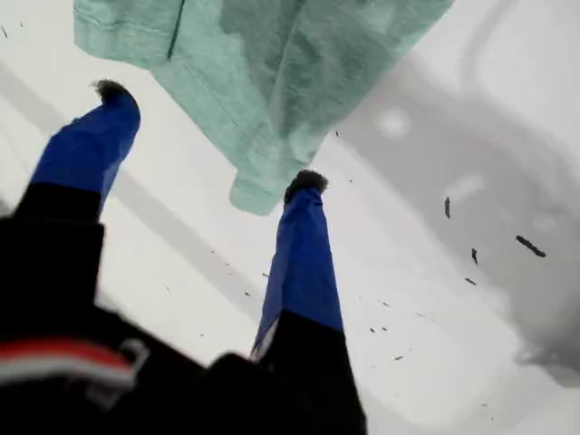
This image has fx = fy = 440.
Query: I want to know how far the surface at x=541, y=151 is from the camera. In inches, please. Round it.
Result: 7in
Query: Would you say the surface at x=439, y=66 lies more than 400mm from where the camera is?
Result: Nope
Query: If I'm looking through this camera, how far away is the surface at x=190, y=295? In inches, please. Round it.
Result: 13in
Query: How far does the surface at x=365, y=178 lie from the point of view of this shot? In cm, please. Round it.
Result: 21cm
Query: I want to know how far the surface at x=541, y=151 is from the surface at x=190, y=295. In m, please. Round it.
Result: 0.24m
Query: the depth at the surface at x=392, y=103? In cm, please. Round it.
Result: 19cm
